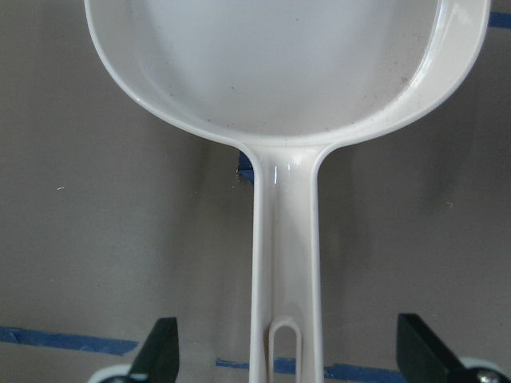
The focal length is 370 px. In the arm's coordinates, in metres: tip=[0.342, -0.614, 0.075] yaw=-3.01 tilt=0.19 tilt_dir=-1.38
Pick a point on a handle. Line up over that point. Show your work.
Handle: at (286, 299)
Spot straight below the gripper: (283, 318)
Gap right in the picture: about 0.001 m
Gap up in the picture: about 0.009 m
Picture right, in the arm's axes = (cos(yaw), sin(yaw)) = (cos(-3.01), sin(-3.01)) = (-0.991, -0.131)
Picture up, in the arm's axes = (-sin(yaw), cos(yaw)) = (0.131, -0.991)
Move = gap right * picture right + gap up * picture up = 0.001 * (-0.991, -0.131) + 0.009 * (0.131, -0.991) = (0.000, -0.009) m
Target = tip + move = (0.342, -0.614) + (0.000, -0.009) = (0.342, -0.623) m
Distance to move = sqrt(0.000^2 + (-0.009)^2) = 0.009 m
Lined up to begin with (within 0.02 m)? 0.009 < 0.02, so yes
